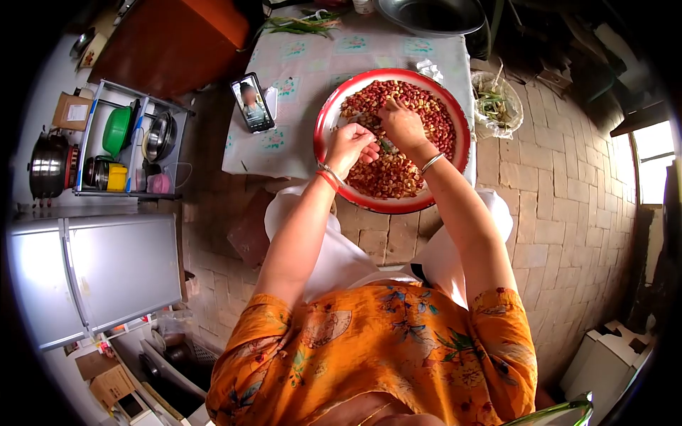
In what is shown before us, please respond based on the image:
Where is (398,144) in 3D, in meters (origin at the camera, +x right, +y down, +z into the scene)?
(0.099, -0.136, 0.403)

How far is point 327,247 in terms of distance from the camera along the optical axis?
46.2 centimetres

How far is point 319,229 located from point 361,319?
178mm

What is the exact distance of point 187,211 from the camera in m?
1.018

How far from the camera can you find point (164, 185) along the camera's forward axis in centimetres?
105.3

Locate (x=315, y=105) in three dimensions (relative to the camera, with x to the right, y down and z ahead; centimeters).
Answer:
(-8.2, -28.4, 51.6)

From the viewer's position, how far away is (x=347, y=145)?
374mm

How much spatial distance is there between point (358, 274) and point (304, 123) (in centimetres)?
40.2

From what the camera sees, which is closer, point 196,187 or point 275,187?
point 275,187

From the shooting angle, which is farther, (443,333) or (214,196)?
(214,196)

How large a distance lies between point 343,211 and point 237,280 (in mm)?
718

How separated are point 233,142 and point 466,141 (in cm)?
62.8

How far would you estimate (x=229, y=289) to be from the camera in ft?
3.572

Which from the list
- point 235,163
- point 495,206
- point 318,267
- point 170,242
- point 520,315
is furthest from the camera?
point 170,242

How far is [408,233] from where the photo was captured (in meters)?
0.871

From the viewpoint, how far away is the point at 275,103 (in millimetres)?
530

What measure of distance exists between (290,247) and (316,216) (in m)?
0.069

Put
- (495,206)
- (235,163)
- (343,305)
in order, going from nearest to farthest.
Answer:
(343,305) < (495,206) < (235,163)

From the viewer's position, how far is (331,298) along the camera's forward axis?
31.3 centimetres

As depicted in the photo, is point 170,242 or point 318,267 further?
point 170,242

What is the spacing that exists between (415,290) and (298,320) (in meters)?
0.183

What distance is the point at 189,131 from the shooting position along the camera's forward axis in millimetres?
1187

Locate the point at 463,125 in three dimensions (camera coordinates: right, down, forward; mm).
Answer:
(258, -196, 407)
